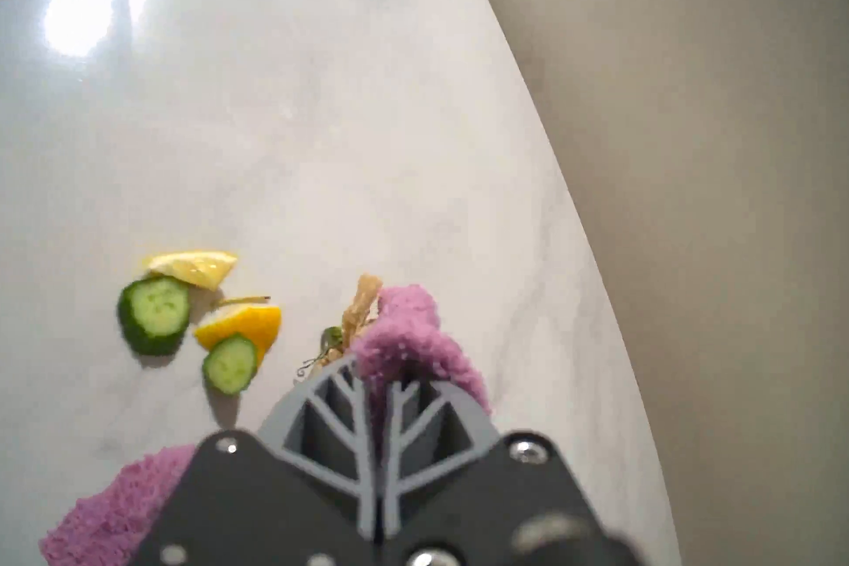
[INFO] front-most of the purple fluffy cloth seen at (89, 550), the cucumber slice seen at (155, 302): purple fluffy cloth
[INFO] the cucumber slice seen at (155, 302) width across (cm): 2.4
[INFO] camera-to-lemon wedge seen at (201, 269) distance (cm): 16.3
